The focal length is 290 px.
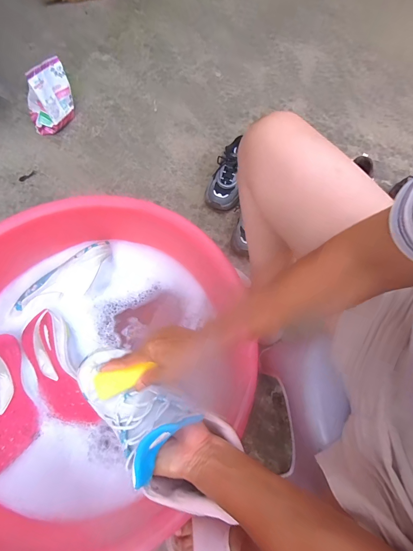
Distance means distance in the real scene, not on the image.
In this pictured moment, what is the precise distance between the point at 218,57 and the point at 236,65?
0.11 metres

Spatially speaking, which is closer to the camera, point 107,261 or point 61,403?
point 61,403

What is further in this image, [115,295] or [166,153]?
[166,153]

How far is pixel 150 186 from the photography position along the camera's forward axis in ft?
3.23

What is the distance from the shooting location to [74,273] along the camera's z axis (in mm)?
698

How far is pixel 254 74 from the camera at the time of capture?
1.31m

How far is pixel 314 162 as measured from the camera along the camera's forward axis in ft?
1.22

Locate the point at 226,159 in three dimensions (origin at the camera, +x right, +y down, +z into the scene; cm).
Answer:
(6.3, -36.6, 91.4)

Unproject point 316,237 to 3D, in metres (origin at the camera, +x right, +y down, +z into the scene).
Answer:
(0.151, -0.052, 0.400)

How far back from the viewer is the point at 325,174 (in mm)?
374

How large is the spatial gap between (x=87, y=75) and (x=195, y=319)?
1.26 meters

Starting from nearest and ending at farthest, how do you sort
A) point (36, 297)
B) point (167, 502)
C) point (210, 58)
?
point (167, 502)
point (36, 297)
point (210, 58)

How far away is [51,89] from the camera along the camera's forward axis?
1013mm

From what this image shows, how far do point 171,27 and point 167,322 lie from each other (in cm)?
161.8

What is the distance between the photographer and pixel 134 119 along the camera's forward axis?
1143 mm

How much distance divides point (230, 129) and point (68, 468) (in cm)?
117.0

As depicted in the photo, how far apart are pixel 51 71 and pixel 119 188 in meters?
0.48

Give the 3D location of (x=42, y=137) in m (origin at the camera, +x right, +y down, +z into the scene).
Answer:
(-0.620, -0.519, 1.074)

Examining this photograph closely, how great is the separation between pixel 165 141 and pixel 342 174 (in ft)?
2.89

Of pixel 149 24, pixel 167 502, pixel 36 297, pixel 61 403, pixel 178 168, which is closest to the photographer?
pixel 167 502

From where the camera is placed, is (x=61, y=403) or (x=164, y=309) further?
(x=164, y=309)

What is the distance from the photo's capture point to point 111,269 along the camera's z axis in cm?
71.9

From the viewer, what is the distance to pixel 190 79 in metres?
1.29
